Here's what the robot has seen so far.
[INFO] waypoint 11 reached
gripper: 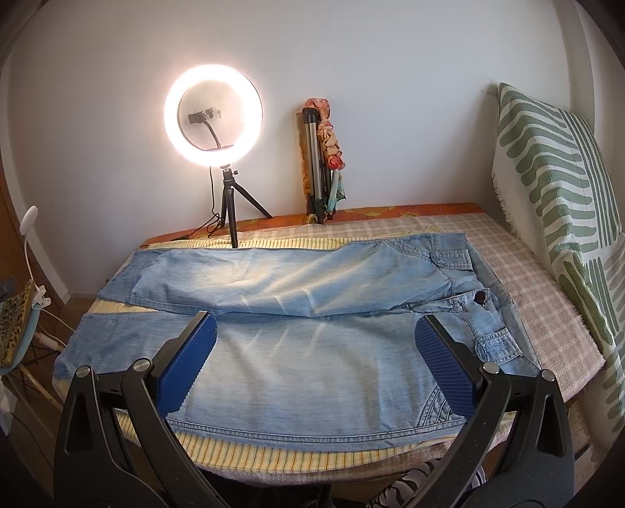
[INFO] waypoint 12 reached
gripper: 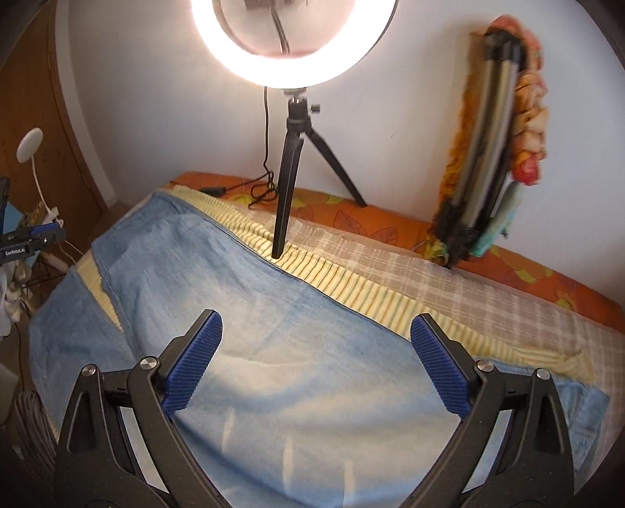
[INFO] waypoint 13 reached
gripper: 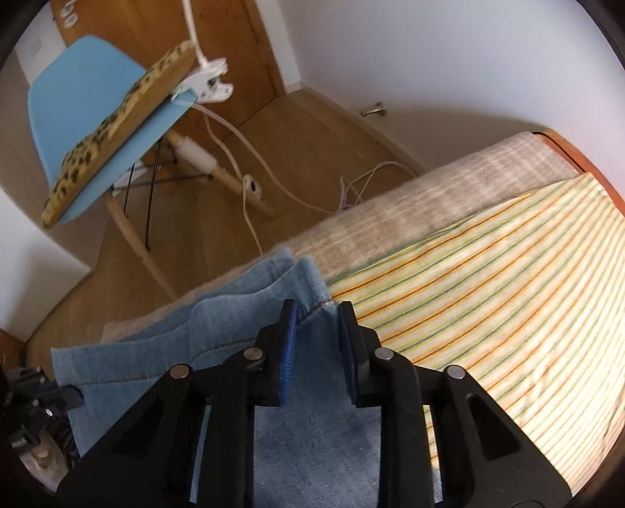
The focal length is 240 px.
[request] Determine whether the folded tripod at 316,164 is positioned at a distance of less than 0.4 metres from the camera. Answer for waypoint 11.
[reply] nope
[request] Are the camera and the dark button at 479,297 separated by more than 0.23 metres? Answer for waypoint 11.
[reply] yep
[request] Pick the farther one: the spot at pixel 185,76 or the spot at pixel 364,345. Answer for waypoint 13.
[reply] the spot at pixel 185,76
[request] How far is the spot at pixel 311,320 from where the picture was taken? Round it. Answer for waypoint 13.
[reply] 0.11 metres
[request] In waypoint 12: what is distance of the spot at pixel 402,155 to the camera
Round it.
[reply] 0.34 metres
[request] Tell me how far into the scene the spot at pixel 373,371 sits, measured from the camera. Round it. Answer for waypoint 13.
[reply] 0.07 metres
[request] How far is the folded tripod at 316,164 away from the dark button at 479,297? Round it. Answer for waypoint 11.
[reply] 0.49 metres
